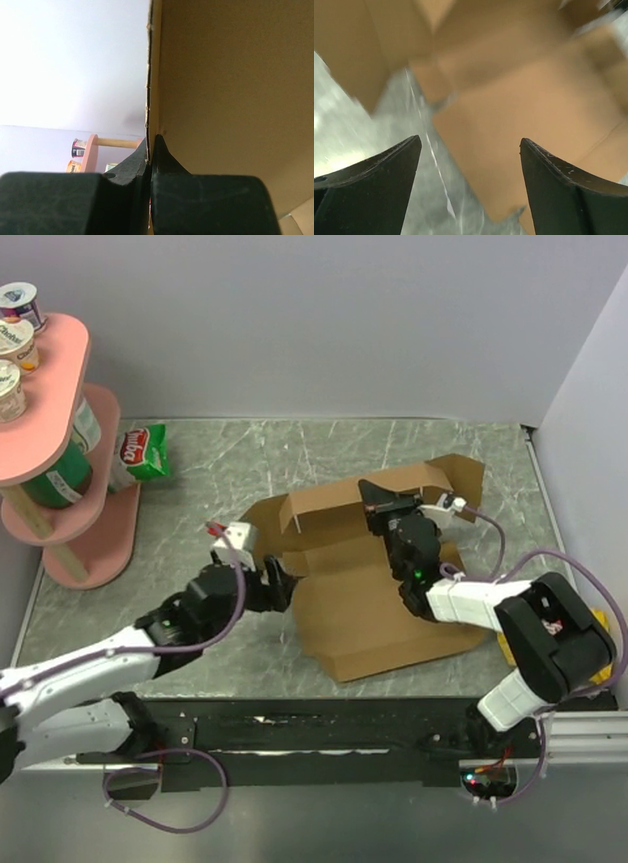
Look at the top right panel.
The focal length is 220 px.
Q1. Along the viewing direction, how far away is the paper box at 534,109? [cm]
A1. 33.9 cm

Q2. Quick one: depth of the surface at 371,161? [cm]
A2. 9.9 cm

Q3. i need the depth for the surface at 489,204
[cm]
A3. 27.7 cm

